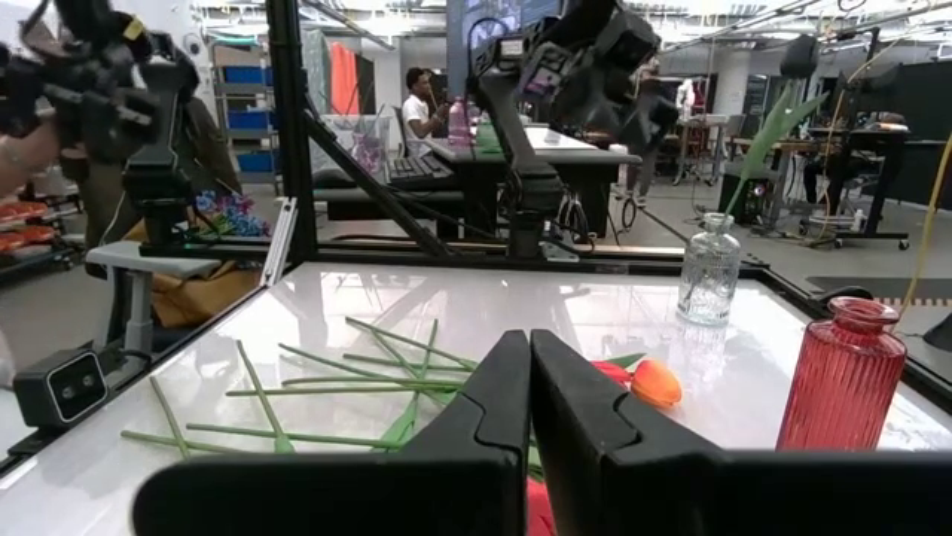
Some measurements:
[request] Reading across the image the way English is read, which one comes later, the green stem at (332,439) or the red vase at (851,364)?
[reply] the red vase
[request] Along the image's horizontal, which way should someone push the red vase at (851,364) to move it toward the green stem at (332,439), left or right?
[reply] left
